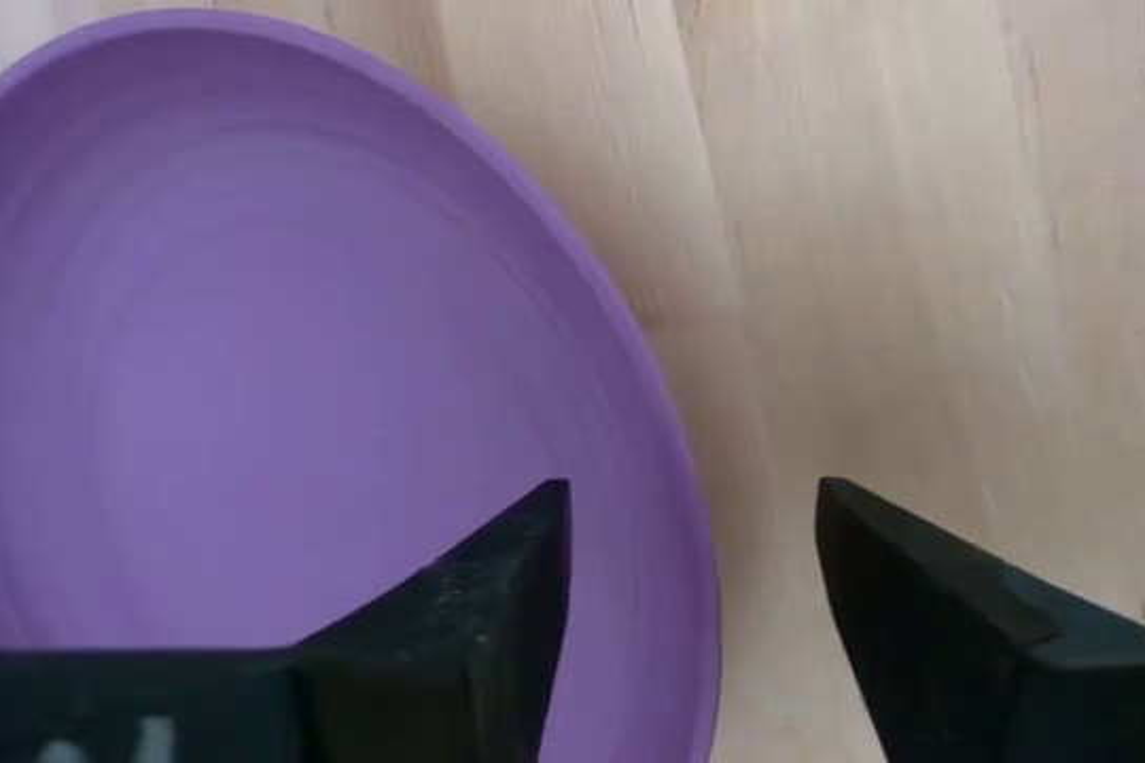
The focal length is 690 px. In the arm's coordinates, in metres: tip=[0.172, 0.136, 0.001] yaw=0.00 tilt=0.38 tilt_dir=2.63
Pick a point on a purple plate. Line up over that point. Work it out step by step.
Purple plate: at (306, 346)
Spot straight below the gripper: (728, 470)
Offset right in the image ~ -0.083 m
Offset up in the image ~ 0.021 m
Image right, in the arm's axes = (cos(yaw), sin(yaw)) = (cos(0.00), sin(0.00)) = (1.000, 0.000)
Image up, in the arm's axes = (-sin(yaw), cos(yaw)) = (0.000, 1.000)
Move = offset right * image right + offset up * image up = -0.083 * (1.000, 0.000) + 0.021 * (0.000, 1.000) = (-0.083, 0.021) m
Target = tip + move = (0.172, 0.136) + (-0.083, 0.021) = (0.089, 0.157) m
Length of the move = sqrt((-0.083)**2 + 0.021**2) = 0.086 m
Lined up before moving (within 0.02 m)? 0.086 >= 0.02, so no
